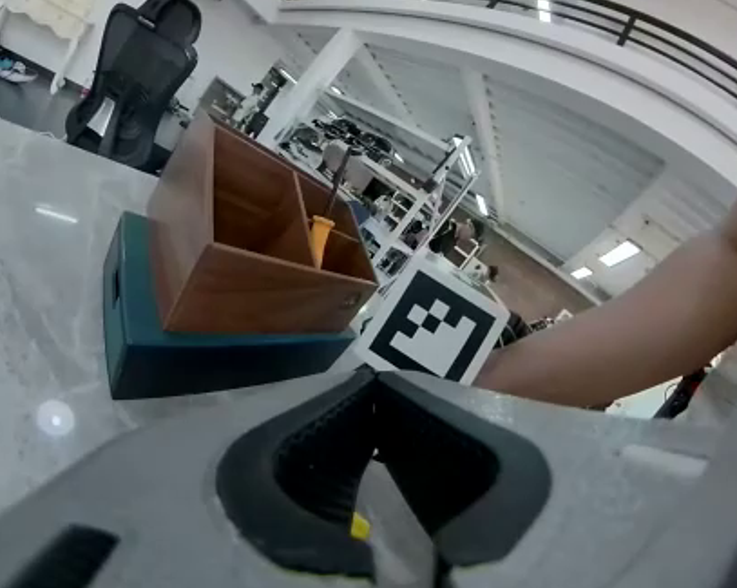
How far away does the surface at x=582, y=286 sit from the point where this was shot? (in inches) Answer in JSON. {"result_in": 178.6}
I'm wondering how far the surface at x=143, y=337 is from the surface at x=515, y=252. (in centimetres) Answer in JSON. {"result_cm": 596.6}
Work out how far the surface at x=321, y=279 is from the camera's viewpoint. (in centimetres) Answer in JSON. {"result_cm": 22.3}
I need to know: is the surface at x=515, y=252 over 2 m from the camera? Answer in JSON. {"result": true}
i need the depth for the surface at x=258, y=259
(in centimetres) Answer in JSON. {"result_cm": 16.5}
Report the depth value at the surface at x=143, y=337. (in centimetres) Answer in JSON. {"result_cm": 14.3}
